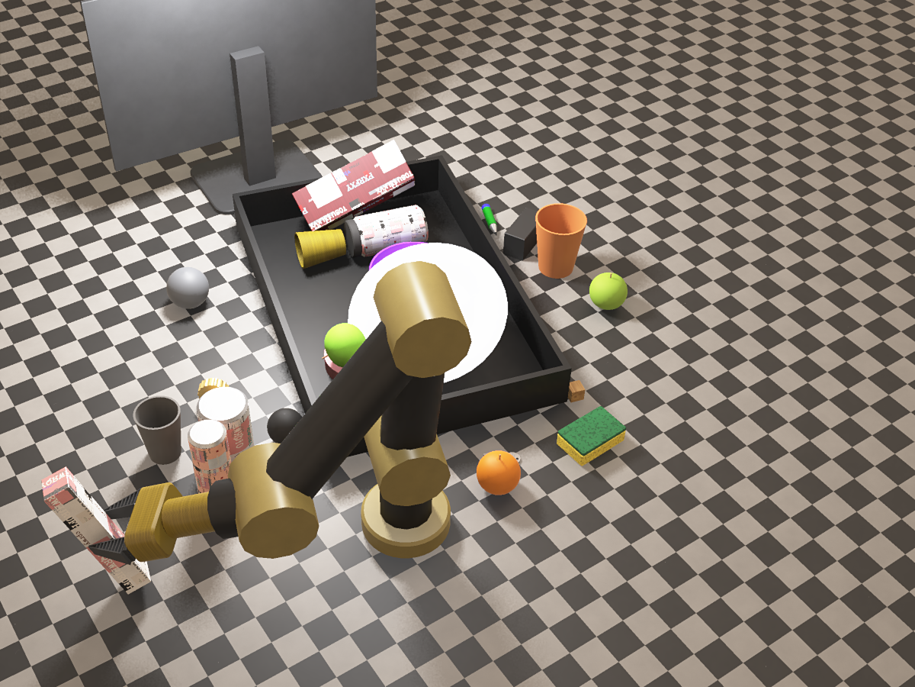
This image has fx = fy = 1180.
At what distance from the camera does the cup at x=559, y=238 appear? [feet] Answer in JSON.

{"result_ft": 6.6}

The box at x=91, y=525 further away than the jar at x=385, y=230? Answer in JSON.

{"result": false}

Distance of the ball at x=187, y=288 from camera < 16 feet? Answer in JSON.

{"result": true}

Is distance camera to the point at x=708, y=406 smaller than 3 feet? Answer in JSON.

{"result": false}

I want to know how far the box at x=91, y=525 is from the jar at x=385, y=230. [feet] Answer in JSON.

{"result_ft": 2.6}

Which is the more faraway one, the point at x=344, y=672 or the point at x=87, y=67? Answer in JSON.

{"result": "point at x=87, y=67"}

